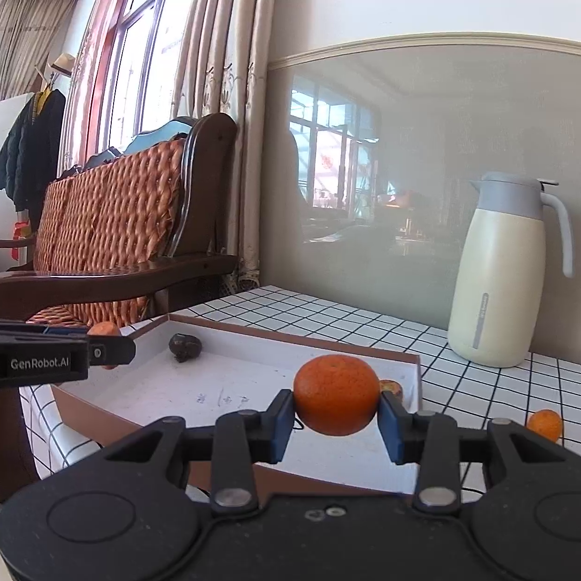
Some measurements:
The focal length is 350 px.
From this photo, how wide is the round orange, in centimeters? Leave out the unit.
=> 3.4
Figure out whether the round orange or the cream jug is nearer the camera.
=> round orange
